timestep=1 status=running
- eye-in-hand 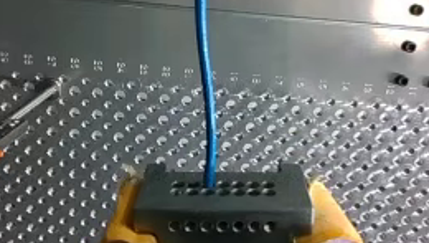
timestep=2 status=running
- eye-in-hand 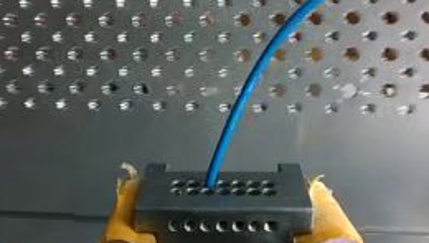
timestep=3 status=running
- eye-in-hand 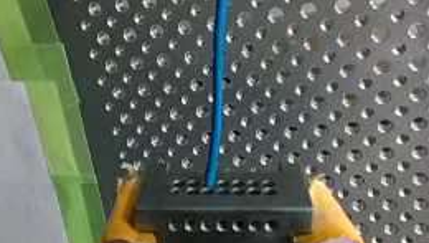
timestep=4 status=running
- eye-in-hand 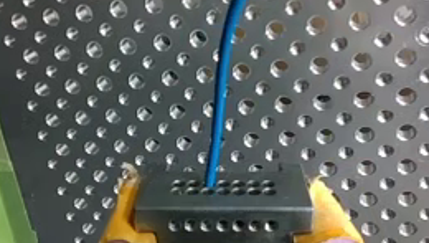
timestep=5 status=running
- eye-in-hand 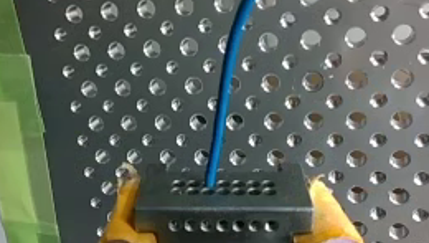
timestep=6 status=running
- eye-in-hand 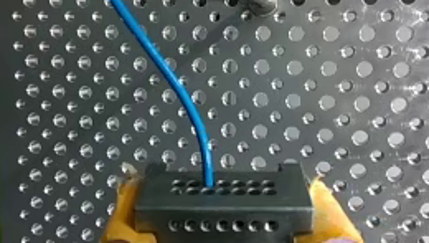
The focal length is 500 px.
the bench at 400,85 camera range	285 mm.
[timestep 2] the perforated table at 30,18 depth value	300 mm.
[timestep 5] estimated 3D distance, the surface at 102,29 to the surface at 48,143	79 mm.
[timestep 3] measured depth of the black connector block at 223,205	114 mm.
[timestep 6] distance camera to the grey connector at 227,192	119 mm.
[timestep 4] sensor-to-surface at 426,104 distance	247 mm.
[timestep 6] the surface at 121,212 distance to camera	120 mm.
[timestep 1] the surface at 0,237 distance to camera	486 mm.
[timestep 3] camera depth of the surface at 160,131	364 mm.
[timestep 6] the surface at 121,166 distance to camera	337 mm.
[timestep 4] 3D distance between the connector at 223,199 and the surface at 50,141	219 mm.
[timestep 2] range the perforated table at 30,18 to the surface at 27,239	136 mm.
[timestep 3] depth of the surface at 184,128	358 mm.
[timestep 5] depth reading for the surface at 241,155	267 mm.
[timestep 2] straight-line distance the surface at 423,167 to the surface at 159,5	175 mm.
